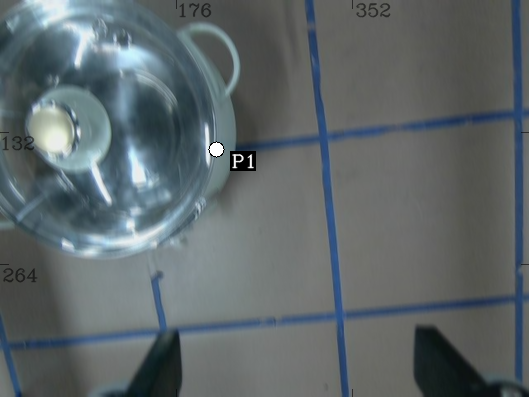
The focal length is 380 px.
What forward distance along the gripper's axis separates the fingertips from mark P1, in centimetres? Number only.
21.3

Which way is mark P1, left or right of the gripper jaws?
left

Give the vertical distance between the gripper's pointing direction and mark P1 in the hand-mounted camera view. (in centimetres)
up 8.1

